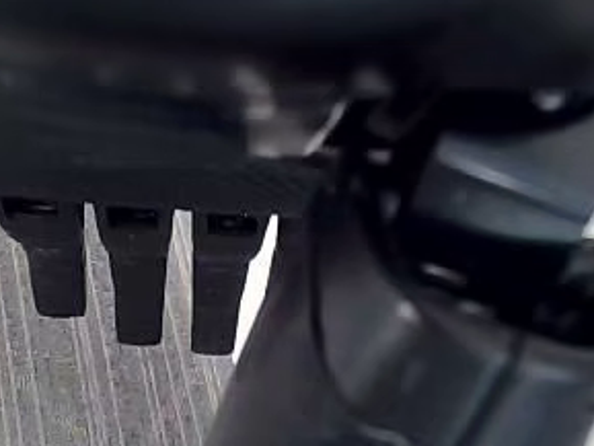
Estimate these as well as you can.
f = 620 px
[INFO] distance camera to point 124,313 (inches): 5.8
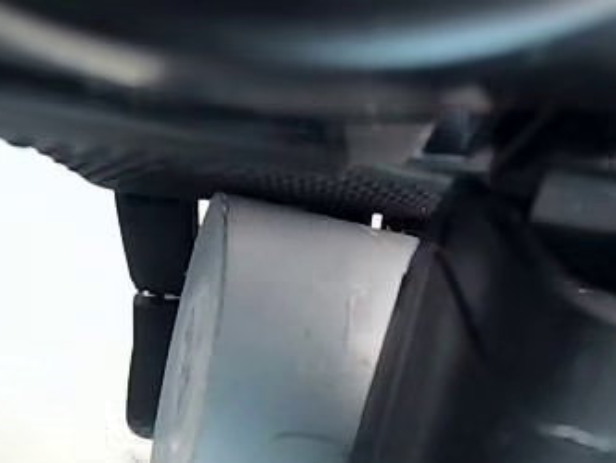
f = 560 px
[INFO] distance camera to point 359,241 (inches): 4.0
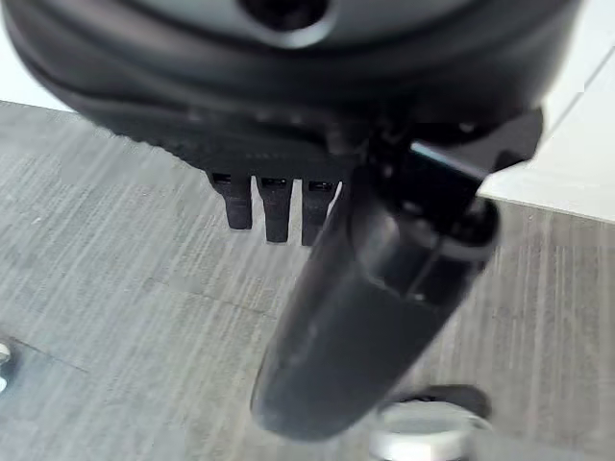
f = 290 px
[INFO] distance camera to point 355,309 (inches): 2.6
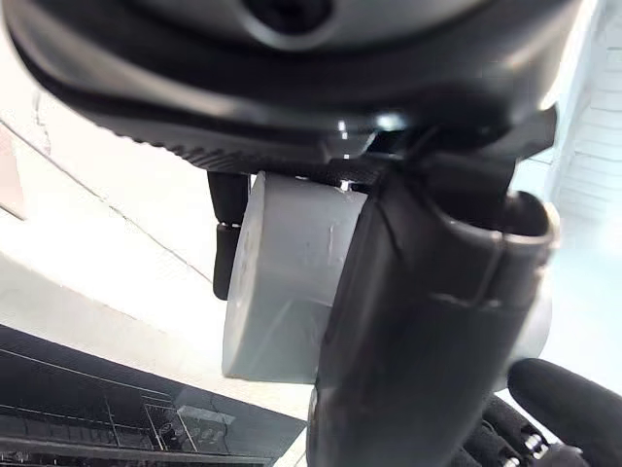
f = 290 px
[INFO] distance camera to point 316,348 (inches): 3.3
